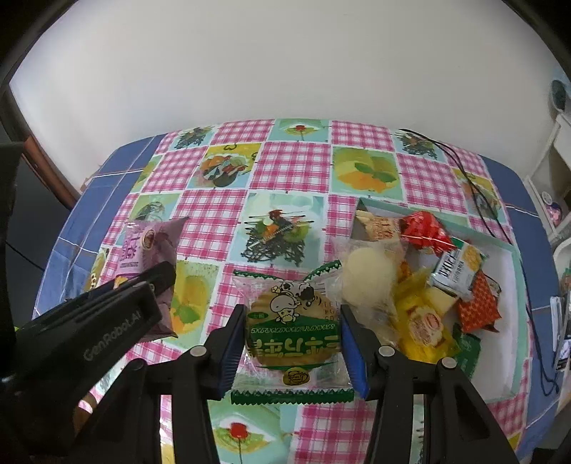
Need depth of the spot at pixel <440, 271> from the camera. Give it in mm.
205 millimetres
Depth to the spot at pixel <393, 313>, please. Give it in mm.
173 millimetres
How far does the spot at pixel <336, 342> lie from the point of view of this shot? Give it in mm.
101 millimetres
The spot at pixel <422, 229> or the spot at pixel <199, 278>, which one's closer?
the spot at pixel <422, 229>
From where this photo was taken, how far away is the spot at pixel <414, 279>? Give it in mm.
208 millimetres
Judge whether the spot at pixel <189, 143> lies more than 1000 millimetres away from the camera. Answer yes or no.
no
